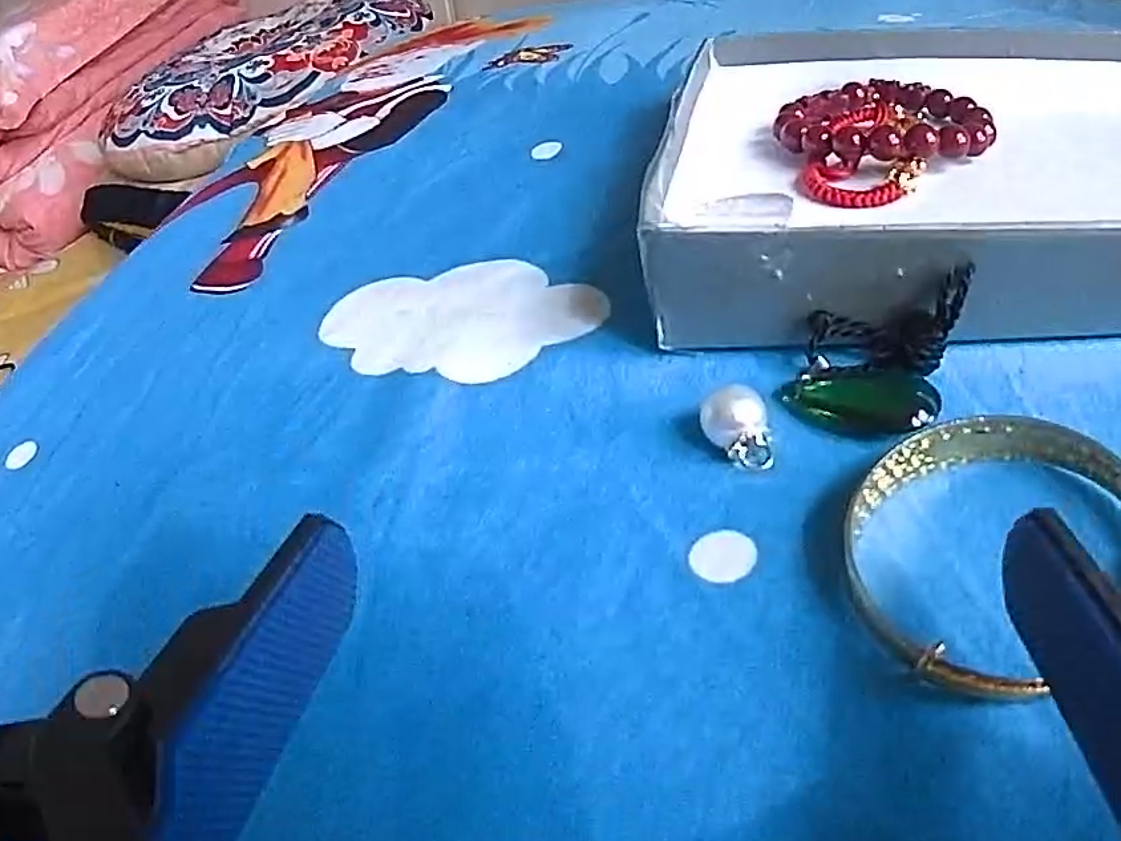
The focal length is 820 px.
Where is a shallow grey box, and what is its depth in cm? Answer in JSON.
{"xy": [1096, 275], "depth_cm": 17.4}
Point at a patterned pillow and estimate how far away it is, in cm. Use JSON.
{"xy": [259, 76], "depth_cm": 63.7}
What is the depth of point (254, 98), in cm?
63.0
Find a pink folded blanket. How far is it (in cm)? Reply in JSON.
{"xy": [47, 102], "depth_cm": 76.3}
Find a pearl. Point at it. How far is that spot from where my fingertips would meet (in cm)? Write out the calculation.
Where the fingertips would meet: at (678, 512), depth ≈ 13.1 cm
Pearl: at (733, 417), depth ≈ 16.6 cm
Forward = object depth − fingertip depth = 16.6 − 13.1 = 3.5 cm
Right of the fingertips ≈ 1.1 cm
Down from the fingertips ≈ -1.0 cm
Straight-line distance = √(forward² + right² + down²) = √(3.5² + 1.1² + (-1.0)²) = 3.8 cm
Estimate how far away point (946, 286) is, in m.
0.176
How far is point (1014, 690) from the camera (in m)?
0.112
